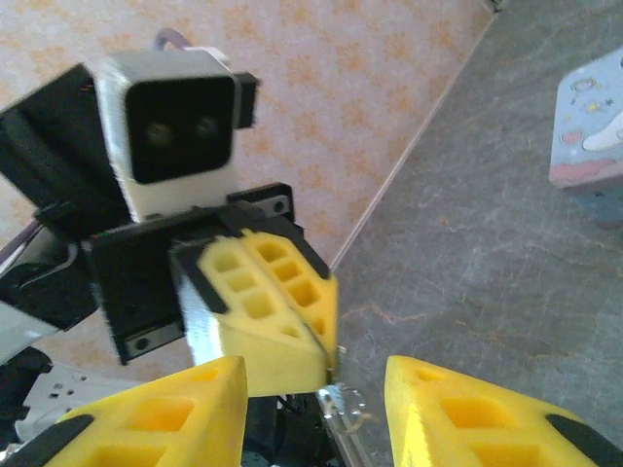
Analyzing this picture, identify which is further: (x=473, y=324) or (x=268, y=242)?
(x=473, y=324)

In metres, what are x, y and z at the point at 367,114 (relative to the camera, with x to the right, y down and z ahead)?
(0.098, -0.219, 0.717)

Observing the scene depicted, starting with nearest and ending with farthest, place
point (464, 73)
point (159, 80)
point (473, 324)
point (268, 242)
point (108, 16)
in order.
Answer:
1. point (159, 80)
2. point (268, 242)
3. point (473, 324)
4. point (108, 16)
5. point (464, 73)

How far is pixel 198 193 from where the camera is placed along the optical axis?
0.545 ft

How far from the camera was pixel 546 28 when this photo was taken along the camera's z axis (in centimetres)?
52.0

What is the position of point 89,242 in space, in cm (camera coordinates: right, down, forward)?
(-8.4, 0.5, 14.1)

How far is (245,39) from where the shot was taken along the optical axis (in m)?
0.619

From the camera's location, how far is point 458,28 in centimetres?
71.7

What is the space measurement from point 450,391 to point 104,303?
134 mm

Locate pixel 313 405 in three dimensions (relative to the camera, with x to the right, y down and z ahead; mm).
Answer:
(-2, 241, 522)

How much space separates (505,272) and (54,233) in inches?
15.44

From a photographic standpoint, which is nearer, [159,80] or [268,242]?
[159,80]

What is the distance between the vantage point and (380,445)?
41.8 centimetres

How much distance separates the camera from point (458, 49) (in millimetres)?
730

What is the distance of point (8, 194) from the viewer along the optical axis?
22.60 inches

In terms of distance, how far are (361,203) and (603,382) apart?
52.9 cm

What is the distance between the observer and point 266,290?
0.133 meters

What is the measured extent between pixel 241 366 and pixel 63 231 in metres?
0.195

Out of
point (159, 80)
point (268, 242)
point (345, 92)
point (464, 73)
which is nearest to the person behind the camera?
point (159, 80)

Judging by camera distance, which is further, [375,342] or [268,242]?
[375,342]

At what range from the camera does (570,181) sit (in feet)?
0.971

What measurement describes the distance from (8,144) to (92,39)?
0.473 meters

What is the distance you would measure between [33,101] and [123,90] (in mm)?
99
